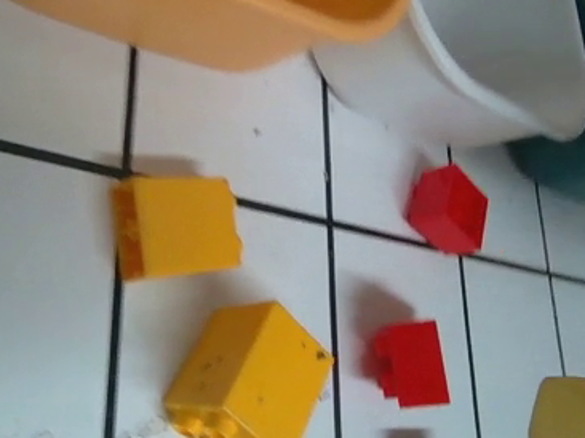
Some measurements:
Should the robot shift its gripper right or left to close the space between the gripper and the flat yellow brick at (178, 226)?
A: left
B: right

A

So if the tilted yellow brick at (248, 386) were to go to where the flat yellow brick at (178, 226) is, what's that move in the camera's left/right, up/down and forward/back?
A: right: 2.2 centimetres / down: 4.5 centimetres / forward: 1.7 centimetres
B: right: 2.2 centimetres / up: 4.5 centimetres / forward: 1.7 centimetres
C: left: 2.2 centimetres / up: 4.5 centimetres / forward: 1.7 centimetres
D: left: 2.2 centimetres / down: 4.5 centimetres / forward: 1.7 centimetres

C

